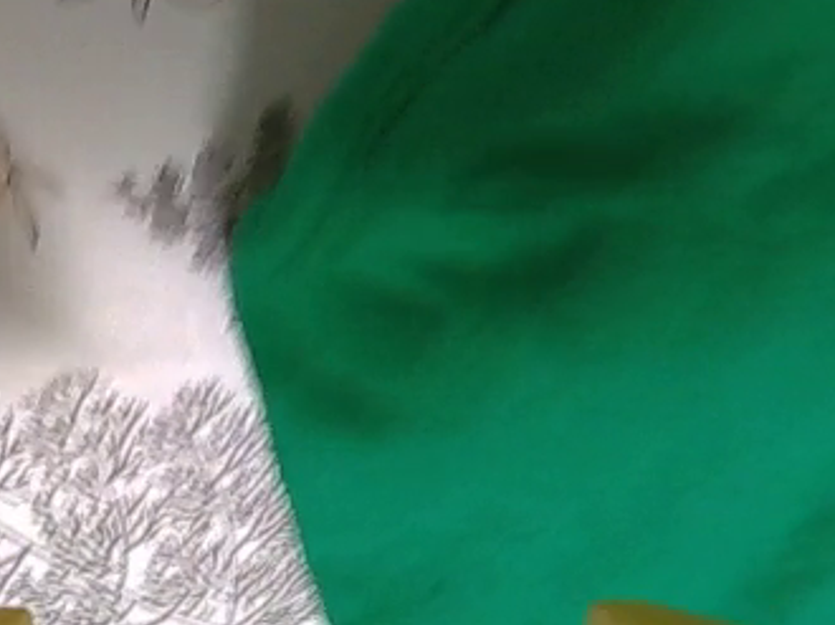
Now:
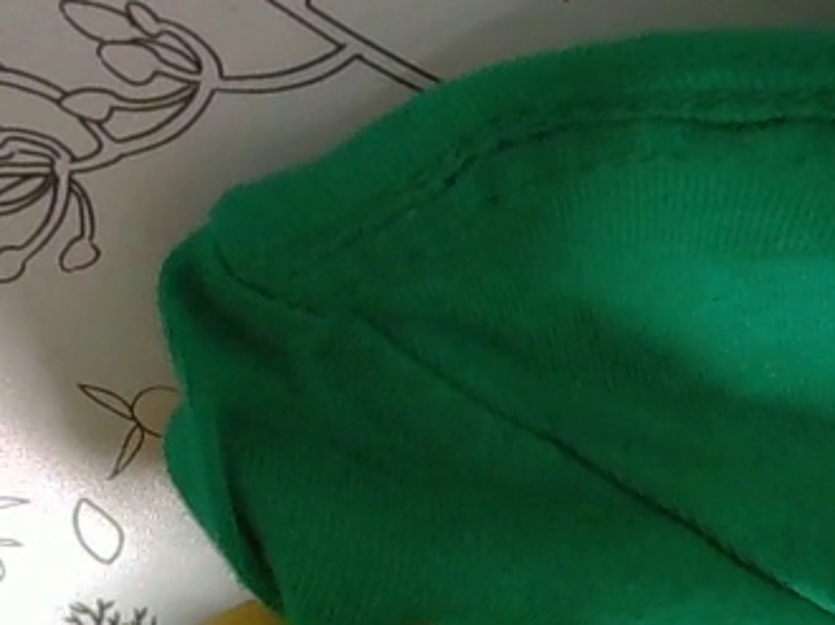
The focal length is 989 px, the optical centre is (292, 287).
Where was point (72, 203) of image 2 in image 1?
out of view
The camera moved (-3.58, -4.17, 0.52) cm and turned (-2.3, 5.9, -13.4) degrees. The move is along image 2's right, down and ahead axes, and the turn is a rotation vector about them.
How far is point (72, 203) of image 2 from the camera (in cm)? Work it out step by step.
Match in image 1: out of view, so can't triangulate
Depth by eye ≈ 8.2 cm
